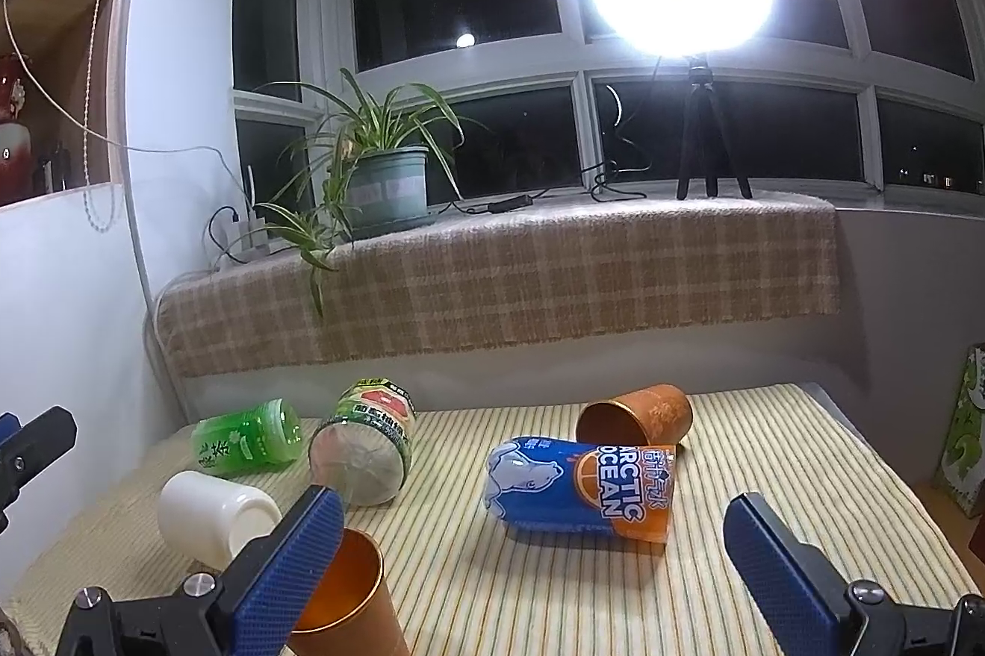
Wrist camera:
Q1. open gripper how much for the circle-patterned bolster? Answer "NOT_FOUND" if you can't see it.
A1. NOT_FOUND

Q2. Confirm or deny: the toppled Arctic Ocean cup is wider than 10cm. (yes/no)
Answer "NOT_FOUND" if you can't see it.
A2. No

